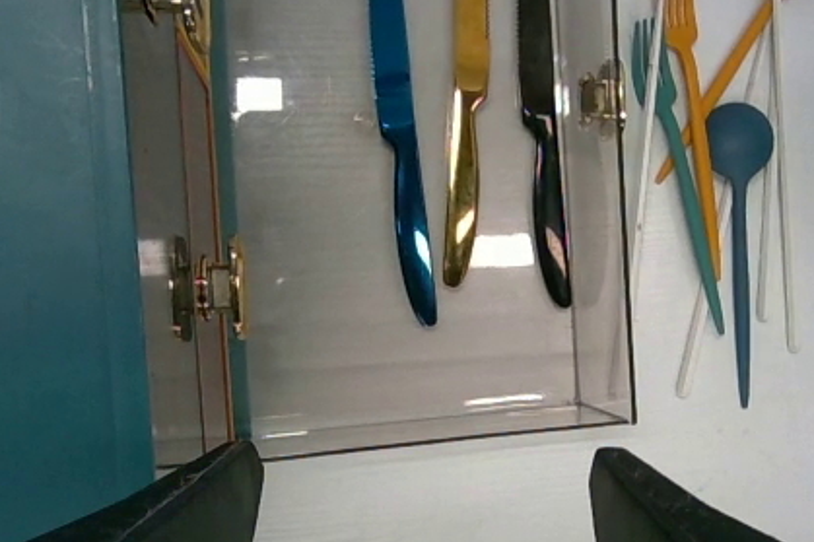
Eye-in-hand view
If the robot kept only the left half of the image, would the black knife seen at 542,129 still be visible?
Answer:
no
Which word wrongly describes where the blue knife seen at 397,129 is relative to the black knife seen at 542,129, right or left?
Answer:
right
